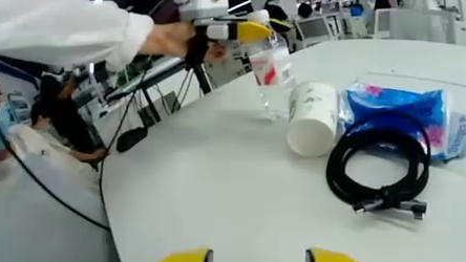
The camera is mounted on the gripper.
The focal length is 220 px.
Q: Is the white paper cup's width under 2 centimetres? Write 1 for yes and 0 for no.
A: 0
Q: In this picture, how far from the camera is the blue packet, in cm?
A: It's roughly 20.6 centimetres from the lens.
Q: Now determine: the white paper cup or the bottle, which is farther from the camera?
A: That's the bottle.
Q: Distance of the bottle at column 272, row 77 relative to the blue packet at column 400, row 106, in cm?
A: Around 18.0 centimetres.
